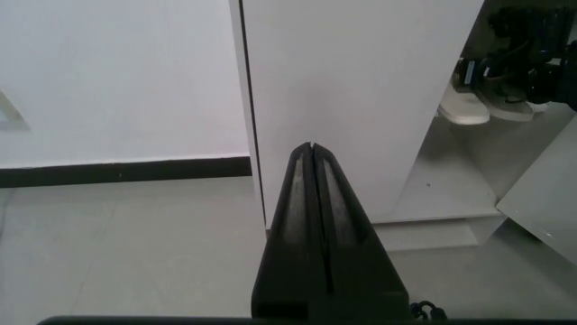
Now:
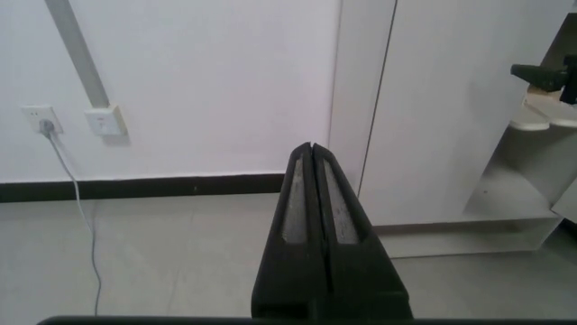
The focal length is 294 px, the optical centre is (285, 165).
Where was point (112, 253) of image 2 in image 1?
[17, 249]
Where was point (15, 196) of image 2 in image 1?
out of view
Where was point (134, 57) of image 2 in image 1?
out of view
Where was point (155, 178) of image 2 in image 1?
[68, 165]
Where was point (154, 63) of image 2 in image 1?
[21, 33]
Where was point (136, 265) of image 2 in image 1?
[41, 264]
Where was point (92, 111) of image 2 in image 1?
out of view
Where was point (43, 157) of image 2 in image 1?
out of view
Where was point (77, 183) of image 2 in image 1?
out of view
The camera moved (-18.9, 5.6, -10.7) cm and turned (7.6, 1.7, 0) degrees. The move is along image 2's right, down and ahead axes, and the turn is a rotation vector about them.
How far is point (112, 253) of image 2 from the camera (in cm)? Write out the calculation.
Match in image 1: (17, 249)
Lens distortion: small
With the camera's turn undone = (17, 249) rotated by (-7.6, -1.7, 0) degrees = (-13, 296)
Shift in x = -13 - 112 = -125 px
Pixels from centre = -13 - 285 = -298 px
Depth = (focal length * move right - pixels from centre * move ahead) / shift = (294 * (-18.9) - (-298) * (-10.7)) / (-125) = (-5556.6 - 3188.6) / (-125) = -8745.2 / (-125) = 70.0 cm
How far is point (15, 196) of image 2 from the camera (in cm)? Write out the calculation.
Match in image 1: out of view, so can't triangulate
Estimated depth: about 77.7 cm
